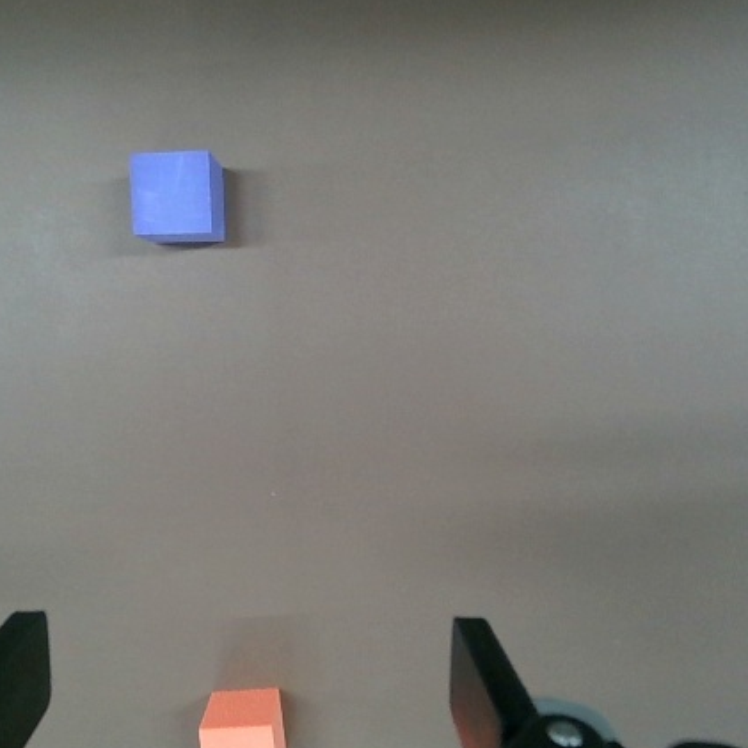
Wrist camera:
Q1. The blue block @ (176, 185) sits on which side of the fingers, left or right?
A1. left

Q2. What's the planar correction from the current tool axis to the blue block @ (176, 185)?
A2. 7.7 centimetres left / 16.1 centimetres up

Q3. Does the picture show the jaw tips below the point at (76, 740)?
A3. no

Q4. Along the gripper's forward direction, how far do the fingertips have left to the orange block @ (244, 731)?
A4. 35.9 centimetres

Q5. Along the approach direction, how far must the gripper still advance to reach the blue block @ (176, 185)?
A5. 36.0 centimetres

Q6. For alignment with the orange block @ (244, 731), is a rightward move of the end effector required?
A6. no

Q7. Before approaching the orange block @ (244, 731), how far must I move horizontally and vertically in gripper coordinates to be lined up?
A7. 3.2 centimetres left / 26.7 centimetres down

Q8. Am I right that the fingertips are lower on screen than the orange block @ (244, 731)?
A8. no

